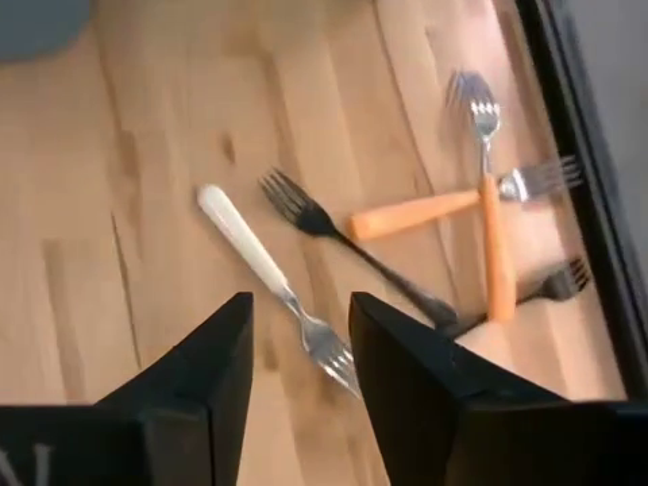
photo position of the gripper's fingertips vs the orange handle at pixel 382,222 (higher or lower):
lower
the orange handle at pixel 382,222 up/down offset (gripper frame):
down: 0.040m
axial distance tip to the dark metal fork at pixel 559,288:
0.208m
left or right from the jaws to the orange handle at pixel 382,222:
right
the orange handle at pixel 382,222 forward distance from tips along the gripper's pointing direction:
0.201m
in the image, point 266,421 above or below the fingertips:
below
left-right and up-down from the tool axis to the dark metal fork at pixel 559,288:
right: 0.211m; down: 0.096m
